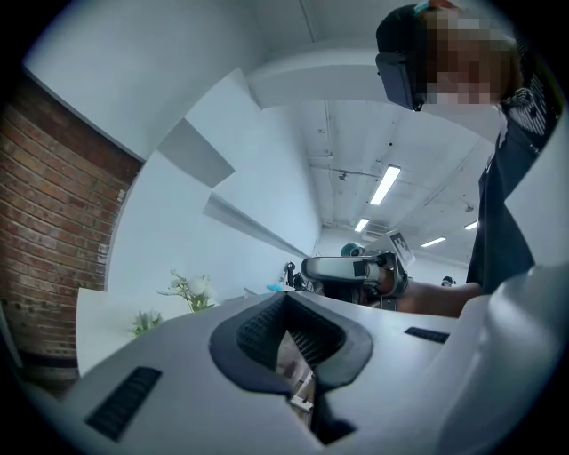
Of point [280, 200] and point [247, 203], the camera is farther from point [280, 200].
Relative to the camera, point [379, 283] sits at a depth of 16.2cm.
Along the viewing axis, point [396, 218] lies beyond point [208, 219] by 245.2cm.
Of point [195, 271] and point [278, 188], the shallower in depth is point [195, 271].
The Euclidean distance from point [247, 203] to point [280, 200] measures 65.2cm.
Measured in 3D, the distance from point [379, 283] to point [195, 271] is 121.8cm.
